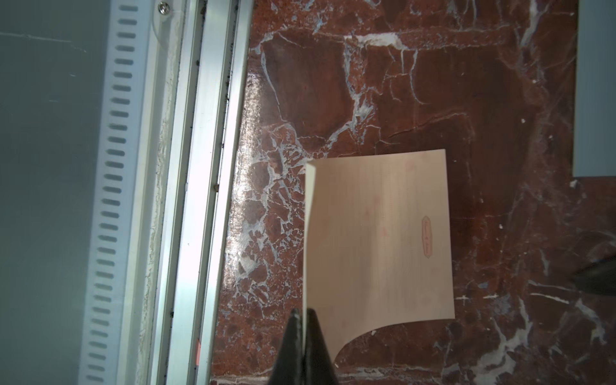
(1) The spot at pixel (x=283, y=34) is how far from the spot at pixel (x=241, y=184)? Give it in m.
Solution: 0.129 m
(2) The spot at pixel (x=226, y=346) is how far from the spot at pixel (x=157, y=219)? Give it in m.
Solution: 0.130 m
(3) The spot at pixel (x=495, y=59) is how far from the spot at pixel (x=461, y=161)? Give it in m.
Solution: 0.082 m
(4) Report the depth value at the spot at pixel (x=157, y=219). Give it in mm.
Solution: 202 mm
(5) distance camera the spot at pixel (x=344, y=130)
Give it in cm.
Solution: 19.1 cm
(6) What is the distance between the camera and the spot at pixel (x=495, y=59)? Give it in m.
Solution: 0.180 m
